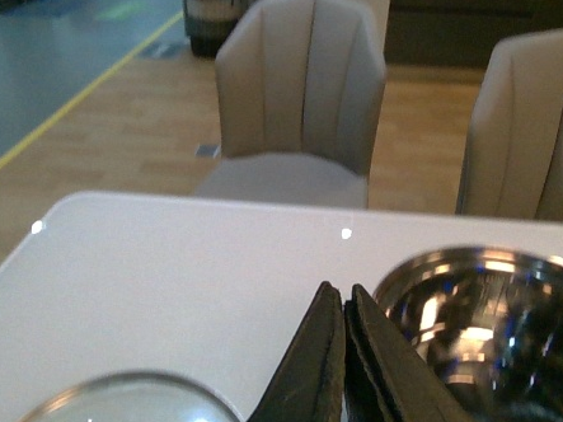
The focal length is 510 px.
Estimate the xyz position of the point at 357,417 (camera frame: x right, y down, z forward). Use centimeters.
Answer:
(1.3, 3.4, 8.5)

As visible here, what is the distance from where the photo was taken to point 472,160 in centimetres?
110.4

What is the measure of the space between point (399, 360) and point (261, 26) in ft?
4.887

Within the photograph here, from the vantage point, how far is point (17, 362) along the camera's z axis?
1.763 ft

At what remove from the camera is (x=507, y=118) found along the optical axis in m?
1.106

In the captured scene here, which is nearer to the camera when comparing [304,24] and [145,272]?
[145,272]

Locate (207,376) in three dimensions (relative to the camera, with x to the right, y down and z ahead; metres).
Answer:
(-0.075, 0.170, 0.528)

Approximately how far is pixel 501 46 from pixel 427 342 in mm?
887

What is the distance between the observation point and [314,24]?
1.457 m

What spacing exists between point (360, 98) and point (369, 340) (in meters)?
1.369

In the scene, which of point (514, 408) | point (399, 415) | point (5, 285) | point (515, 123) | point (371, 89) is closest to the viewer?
point (399, 415)

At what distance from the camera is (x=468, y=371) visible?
1.513 feet

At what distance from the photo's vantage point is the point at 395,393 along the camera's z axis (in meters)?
0.071

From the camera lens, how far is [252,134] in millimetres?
1564

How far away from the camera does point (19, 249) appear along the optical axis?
70.1 cm

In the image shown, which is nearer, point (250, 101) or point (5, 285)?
point (5, 285)

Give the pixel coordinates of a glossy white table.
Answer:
(196,263)

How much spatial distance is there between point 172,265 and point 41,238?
200mm
